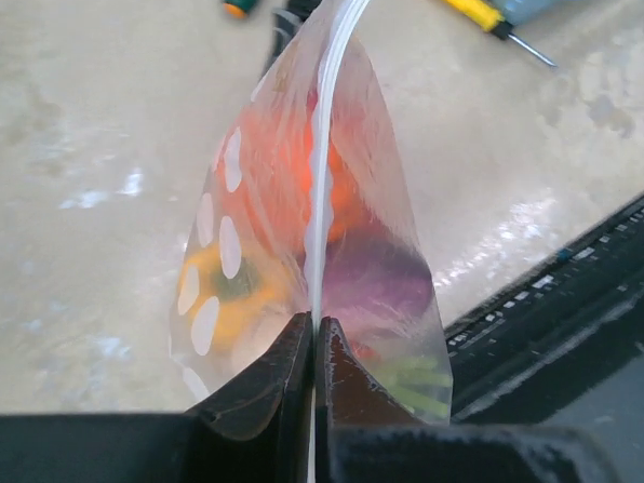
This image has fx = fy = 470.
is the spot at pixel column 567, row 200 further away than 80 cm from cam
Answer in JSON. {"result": false}
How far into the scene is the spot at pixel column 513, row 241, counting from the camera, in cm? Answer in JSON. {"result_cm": 40.6}
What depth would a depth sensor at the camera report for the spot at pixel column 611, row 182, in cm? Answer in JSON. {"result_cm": 40.8}
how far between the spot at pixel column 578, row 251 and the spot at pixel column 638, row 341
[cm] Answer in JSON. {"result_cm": 10.1}
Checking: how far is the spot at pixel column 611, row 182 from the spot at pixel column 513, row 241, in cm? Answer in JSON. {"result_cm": 10.5}
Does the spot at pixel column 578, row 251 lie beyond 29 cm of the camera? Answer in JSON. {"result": true}
